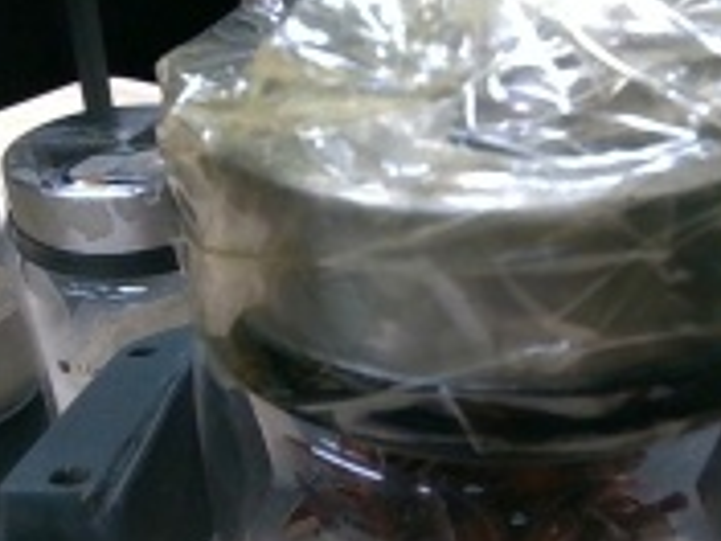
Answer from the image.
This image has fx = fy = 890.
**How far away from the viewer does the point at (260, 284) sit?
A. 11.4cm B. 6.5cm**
B

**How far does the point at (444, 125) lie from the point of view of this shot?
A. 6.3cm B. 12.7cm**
A

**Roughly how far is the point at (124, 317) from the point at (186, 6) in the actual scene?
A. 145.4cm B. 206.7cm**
A

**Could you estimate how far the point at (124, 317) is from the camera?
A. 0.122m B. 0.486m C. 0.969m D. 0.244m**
D

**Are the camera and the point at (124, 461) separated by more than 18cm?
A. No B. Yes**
A

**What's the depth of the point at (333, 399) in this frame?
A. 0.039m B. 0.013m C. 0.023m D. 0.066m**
D

